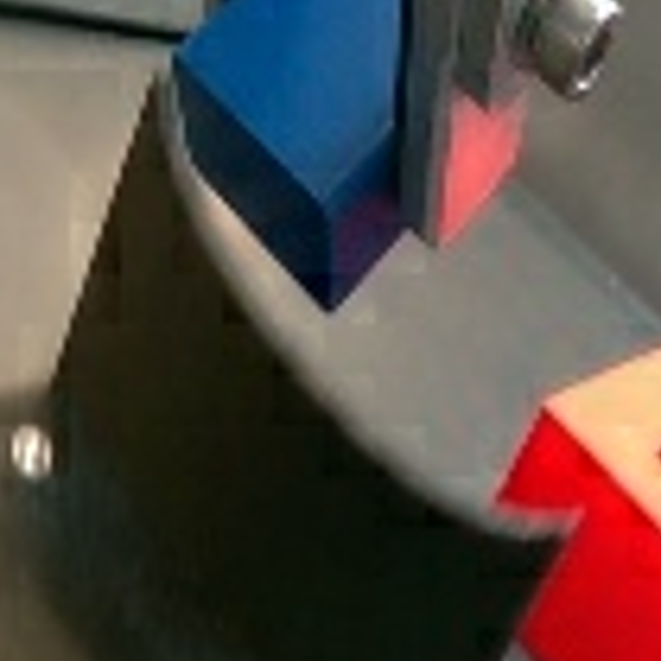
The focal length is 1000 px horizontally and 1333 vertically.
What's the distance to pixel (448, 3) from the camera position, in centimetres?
11.2 cm
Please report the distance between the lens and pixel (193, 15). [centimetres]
49.2 cm
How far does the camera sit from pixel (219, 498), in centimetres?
22.6 cm
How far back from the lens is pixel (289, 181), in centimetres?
13.2 cm
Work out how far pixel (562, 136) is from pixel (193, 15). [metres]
0.245 m
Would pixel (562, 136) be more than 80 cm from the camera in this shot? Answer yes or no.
no
